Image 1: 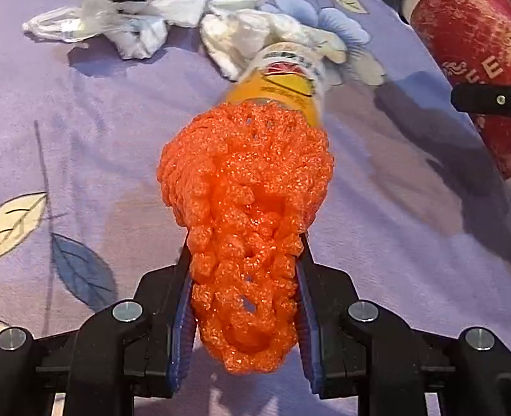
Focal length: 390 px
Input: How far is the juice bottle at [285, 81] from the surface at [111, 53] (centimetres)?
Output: 15.6 cm.
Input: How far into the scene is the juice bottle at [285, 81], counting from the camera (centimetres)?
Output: 22.2 cm.
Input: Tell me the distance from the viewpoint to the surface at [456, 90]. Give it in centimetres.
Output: 22.8 cm.
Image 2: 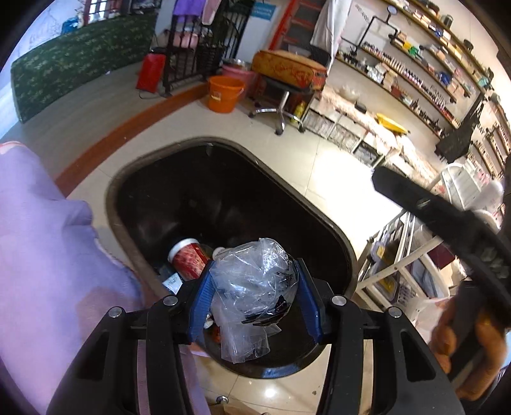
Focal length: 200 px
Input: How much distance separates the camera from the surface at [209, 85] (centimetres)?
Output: 132.1 cm.
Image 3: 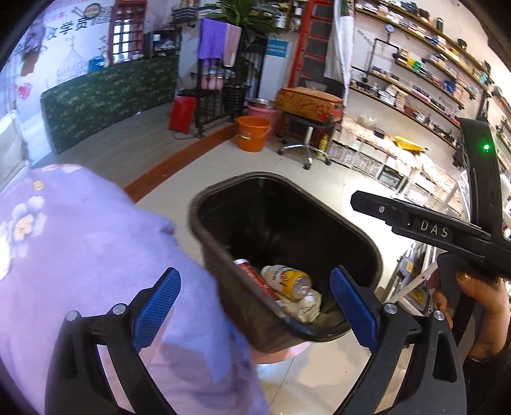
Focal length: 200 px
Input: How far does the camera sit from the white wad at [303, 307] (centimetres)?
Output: 40.1 cm.
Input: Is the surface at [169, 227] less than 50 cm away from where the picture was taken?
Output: Yes.
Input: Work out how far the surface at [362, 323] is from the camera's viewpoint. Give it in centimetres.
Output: 6.6 cm.
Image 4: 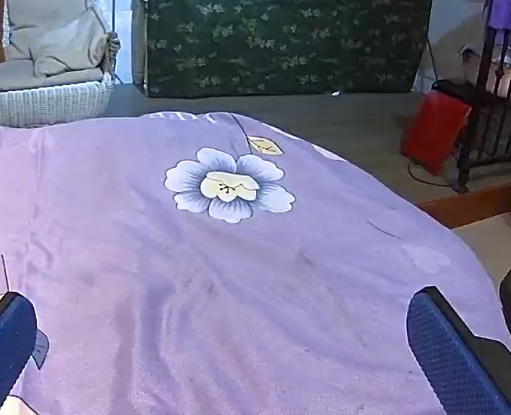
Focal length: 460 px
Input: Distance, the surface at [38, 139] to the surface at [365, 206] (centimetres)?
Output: 43.6 cm.
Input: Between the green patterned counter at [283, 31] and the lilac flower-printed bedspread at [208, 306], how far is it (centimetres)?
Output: 250.2 cm.
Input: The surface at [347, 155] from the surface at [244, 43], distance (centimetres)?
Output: 98.9 cm.
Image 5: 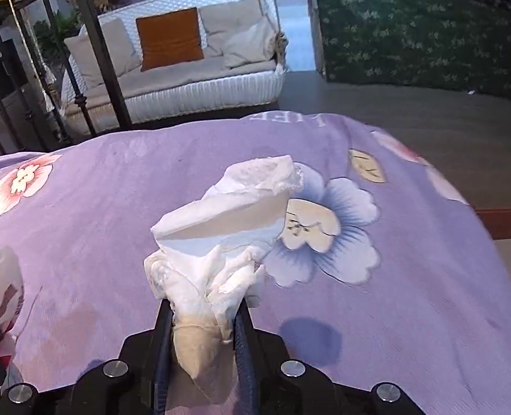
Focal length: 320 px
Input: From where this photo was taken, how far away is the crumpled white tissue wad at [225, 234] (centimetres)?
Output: 12.6 cm.
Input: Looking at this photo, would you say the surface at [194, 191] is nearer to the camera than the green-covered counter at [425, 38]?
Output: Yes.
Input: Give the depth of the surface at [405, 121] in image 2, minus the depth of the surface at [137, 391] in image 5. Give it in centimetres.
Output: 136.0 cm.
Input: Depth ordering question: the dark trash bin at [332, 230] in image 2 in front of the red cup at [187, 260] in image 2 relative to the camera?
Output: Yes.
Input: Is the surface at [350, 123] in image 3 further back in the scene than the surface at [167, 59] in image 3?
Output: No.
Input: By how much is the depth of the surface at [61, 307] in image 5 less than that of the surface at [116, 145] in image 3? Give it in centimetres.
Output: 111.0 cm.
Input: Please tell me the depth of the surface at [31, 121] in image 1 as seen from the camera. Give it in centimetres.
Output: 22.6 cm.
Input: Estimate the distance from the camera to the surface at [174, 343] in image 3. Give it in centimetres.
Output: 12.9 cm.
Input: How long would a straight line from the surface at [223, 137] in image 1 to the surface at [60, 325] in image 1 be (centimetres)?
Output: 11.8 cm.
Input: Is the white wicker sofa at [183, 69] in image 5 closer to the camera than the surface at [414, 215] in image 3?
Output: No.
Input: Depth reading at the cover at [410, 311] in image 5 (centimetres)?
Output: 20.5 cm.
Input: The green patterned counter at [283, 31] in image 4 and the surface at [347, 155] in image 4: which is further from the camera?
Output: The green patterned counter at [283, 31] in image 4.
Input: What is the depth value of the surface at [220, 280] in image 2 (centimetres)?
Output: 10.6 cm.
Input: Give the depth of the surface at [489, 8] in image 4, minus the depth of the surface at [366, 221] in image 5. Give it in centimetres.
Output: 115.4 cm.
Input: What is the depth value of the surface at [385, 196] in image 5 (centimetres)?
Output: 29.2 cm.
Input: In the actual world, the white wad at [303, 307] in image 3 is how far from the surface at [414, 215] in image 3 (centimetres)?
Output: 35.5 cm.
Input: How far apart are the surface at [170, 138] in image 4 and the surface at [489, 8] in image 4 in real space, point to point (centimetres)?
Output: 142.2 cm.
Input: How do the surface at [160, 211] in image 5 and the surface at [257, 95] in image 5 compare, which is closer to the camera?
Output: The surface at [160, 211] in image 5.
